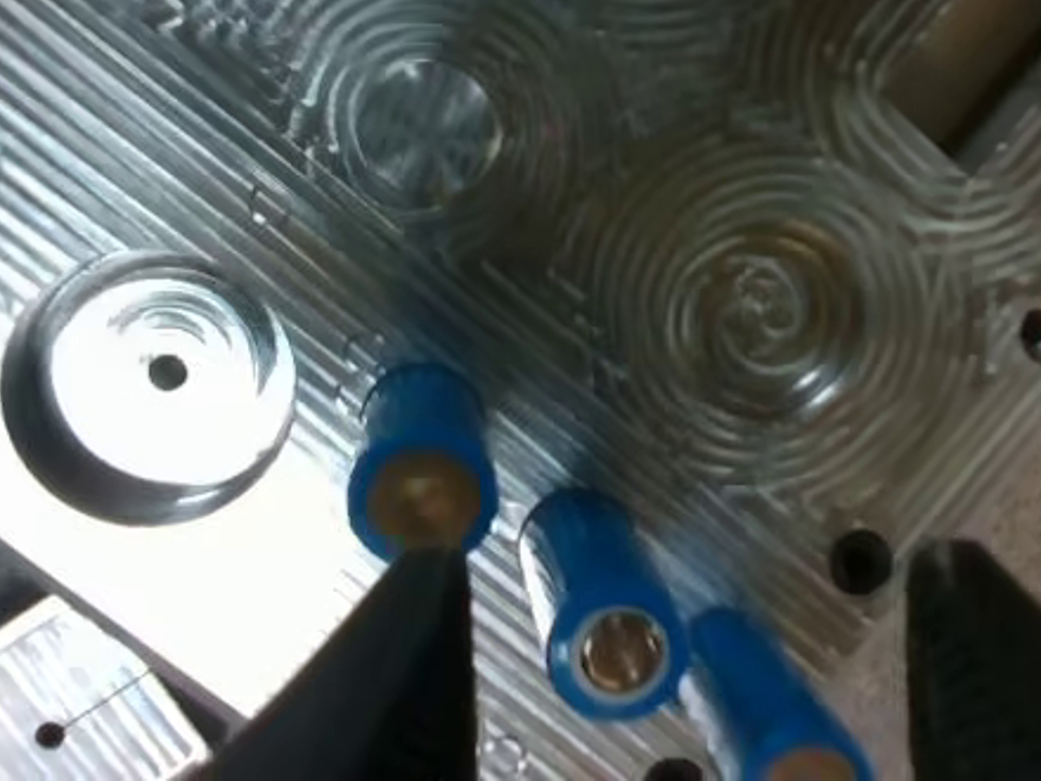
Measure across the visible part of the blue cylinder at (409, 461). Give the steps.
Physical size ~ 1.6 cm
Edges: (354, 468), (486, 452)
Size in the image = sqrt((486 - 354)**2 + (468 - 452)**2) = 133 px
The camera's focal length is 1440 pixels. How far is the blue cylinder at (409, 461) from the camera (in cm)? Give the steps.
Depth = focal length * physical size / size in the image = 1440 * 1.6 / 133 = 17.3 cm
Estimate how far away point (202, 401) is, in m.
0.21
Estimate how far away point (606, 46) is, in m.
0.22
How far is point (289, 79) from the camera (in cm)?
20.9
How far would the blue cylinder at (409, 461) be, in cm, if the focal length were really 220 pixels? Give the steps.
Depth = focal length * physical size / size in the image = 220 * 1.6 / 133 = 2.6 cm
